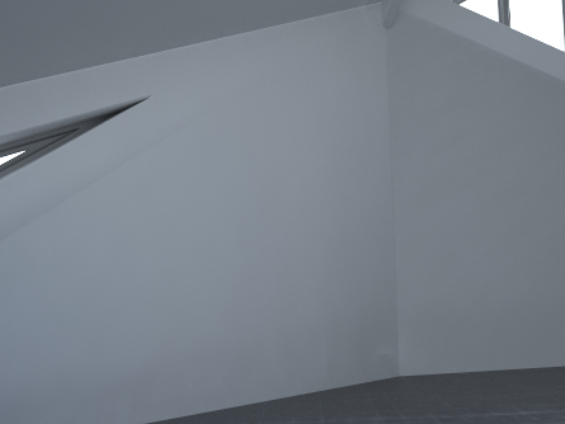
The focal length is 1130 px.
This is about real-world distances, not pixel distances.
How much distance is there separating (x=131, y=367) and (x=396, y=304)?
6433 mm

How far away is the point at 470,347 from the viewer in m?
18.1

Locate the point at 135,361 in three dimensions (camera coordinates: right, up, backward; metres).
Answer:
(-1.58, -1.60, -12.45)

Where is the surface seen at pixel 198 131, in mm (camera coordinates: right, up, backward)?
(-1007, 977, -13647)

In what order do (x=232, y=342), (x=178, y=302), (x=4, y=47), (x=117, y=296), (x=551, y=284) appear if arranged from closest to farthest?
(x=4, y=47), (x=117, y=296), (x=178, y=302), (x=232, y=342), (x=551, y=284)

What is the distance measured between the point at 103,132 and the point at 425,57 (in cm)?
753

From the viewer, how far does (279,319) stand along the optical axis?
49.0ft

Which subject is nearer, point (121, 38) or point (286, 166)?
point (121, 38)

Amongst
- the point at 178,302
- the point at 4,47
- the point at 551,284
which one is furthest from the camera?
the point at 551,284

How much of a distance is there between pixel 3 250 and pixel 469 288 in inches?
365

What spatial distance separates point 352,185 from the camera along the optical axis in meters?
16.9

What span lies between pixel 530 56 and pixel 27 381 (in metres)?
11.0

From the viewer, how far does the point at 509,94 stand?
61.2 feet

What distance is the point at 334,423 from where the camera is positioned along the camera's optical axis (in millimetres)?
11828

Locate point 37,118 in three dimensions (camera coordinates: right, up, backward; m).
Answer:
(-2.50, 0.96, -11.67)

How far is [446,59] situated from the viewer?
1840 cm

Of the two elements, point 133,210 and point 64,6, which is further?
point 133,210

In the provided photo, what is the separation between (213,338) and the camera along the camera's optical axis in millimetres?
13684

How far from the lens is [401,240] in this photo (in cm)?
1794

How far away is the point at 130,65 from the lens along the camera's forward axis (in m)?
13.0

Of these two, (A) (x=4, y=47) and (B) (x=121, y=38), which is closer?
(A) (x=4, y=47)

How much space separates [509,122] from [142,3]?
8.27 m

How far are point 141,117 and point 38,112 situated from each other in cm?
148
